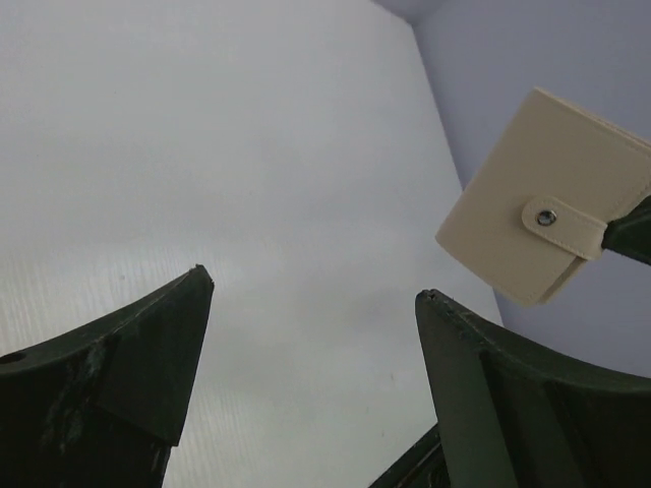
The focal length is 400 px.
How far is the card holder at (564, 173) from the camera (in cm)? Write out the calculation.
Actual span ≈ 10.4 cm
Edge pixels: (493, 286), (604, 121)
Apparent span = √((604 − 493)² + (286 − 121)²) = 199 px
Depth = focal length × actual span ÷ apparent span = 400 × 10.4 ÷ 199 = 20.9 cm
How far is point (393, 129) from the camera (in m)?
0.642
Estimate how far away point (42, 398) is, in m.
0.064
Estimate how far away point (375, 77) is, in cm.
64.7
